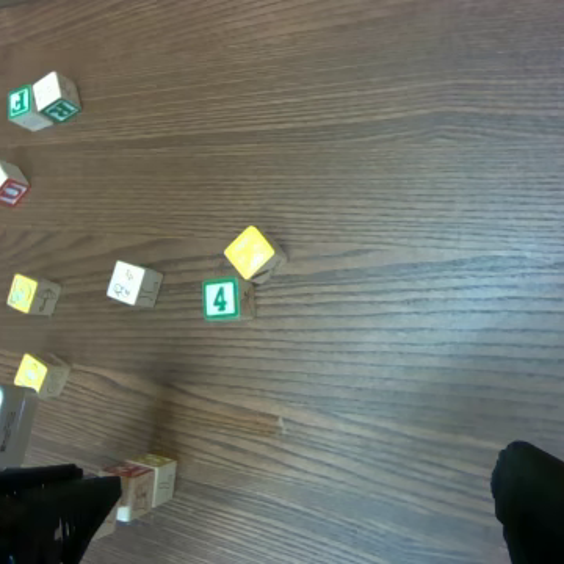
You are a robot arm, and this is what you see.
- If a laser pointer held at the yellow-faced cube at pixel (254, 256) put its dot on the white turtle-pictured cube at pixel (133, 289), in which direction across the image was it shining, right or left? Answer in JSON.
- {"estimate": "left"}
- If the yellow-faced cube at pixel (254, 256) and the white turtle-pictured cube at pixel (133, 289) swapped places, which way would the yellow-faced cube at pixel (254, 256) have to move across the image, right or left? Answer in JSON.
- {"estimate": "left"}
